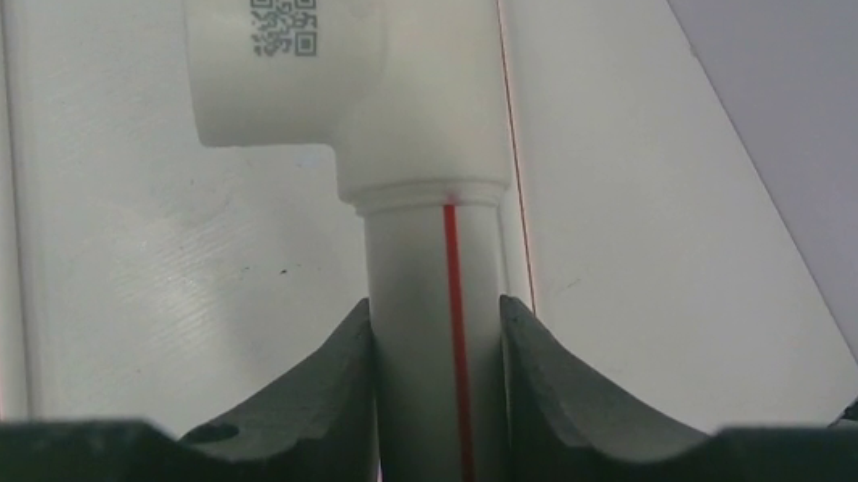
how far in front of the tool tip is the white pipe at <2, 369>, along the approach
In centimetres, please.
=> 11.1 cm
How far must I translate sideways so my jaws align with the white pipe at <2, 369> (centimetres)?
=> Left: 29.1 cm
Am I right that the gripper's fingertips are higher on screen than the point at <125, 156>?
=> No
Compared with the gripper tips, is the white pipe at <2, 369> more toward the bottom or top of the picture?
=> Bottom
